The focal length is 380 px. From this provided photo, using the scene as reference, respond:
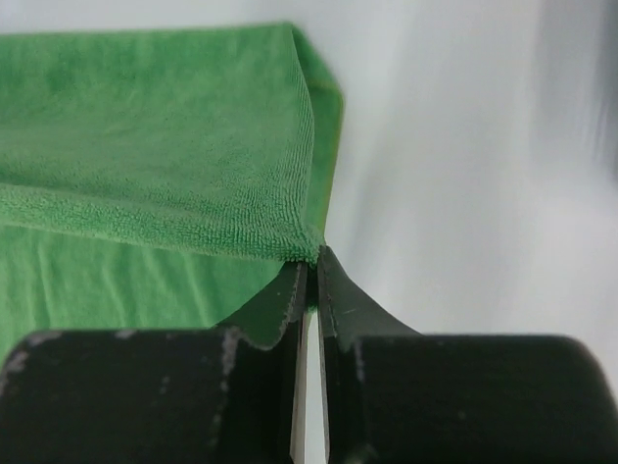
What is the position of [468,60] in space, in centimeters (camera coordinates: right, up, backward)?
(11.5, 12.4, -27.6)

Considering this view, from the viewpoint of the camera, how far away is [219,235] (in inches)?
5.93

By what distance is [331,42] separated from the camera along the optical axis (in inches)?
11.26

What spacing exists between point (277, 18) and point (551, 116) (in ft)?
0.69

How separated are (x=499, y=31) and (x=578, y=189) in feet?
0.41

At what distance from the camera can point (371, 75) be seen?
0.28m

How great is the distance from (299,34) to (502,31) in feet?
0.48

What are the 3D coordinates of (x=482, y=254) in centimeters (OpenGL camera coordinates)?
(12.2, -1.5, -27.2)

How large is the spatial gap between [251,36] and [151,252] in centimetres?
17.9

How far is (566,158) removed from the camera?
0.877 ft

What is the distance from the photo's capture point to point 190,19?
0.30 meters

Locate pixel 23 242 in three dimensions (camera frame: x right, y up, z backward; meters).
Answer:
(-0.230, -0.009, -0.311)

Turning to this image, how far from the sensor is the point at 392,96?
11.05 inches

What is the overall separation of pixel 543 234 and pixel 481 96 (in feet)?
0.35

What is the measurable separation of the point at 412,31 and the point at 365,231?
5.86 inches

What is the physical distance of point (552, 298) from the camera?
0.27 metres

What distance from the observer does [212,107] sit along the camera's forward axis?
0.28 metres

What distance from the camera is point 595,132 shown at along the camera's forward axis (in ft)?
0.87
